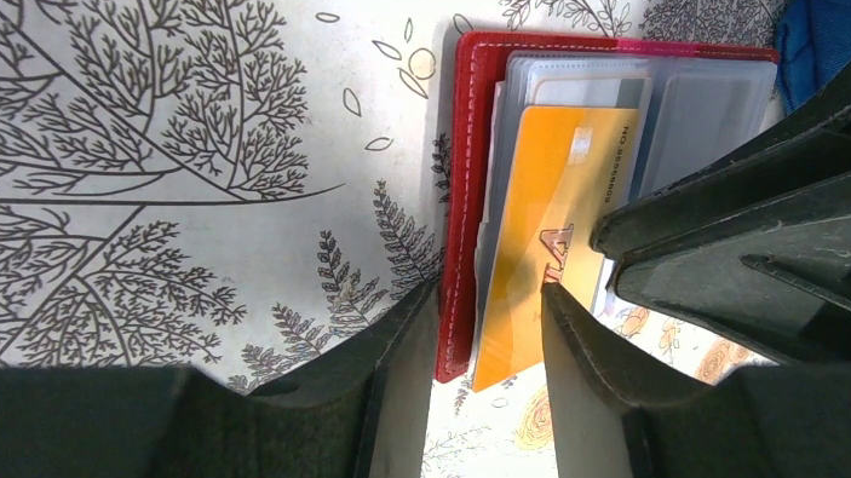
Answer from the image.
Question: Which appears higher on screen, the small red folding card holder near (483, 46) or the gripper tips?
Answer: The small red folding card holder near (483, 46)

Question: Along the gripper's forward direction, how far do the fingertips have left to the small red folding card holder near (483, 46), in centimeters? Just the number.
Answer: 3

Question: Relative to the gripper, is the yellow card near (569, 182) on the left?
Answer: No

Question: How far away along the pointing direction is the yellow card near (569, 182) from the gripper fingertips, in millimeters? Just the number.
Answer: 22

